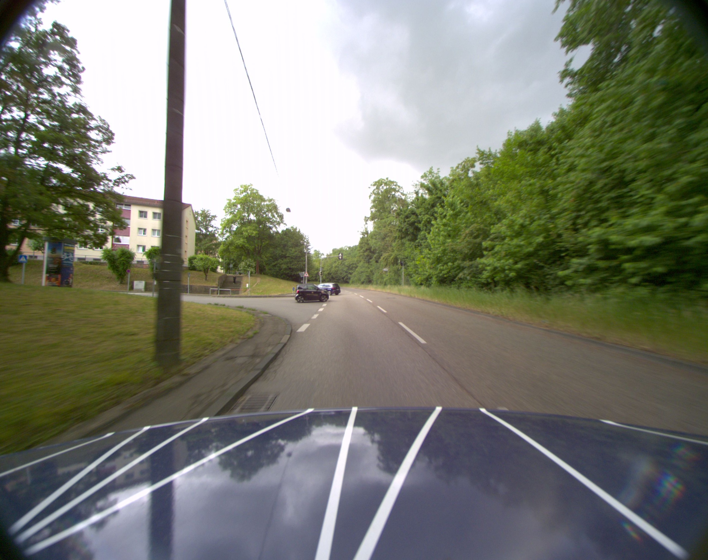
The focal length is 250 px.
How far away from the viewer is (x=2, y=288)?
977cm

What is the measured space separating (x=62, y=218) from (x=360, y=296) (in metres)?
21.6

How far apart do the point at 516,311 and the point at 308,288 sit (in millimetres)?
15674

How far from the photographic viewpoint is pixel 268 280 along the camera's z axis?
170ft

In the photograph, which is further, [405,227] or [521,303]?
[405,227]

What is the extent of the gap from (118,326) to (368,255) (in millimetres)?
43202

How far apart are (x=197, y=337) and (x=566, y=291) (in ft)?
35.3

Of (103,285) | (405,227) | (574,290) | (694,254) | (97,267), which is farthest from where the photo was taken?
(97,267)

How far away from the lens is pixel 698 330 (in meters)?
4.07

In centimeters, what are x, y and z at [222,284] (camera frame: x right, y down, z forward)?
(-2251, 32, 4199)

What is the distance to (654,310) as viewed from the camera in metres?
4.82

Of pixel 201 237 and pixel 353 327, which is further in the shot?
pixel 201 237

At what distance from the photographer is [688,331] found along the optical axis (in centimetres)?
431

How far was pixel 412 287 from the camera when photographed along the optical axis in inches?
856

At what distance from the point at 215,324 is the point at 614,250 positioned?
429 inches

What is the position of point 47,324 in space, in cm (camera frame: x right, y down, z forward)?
(-674, 91, 545)

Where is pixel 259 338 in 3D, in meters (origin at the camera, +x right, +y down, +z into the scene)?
(-2.76, 1.60, 7.11)

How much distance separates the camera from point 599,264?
6651 millimetres

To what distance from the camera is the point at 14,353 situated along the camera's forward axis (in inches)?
150

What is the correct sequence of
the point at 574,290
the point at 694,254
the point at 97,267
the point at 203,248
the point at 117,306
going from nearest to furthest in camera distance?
1. the point at 694,254
2. the point at 574,290
3. the point at 117,306
4. the point at 97,267
5. the point at 203,248

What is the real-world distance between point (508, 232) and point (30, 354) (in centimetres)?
1361

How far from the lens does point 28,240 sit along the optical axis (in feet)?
40.9
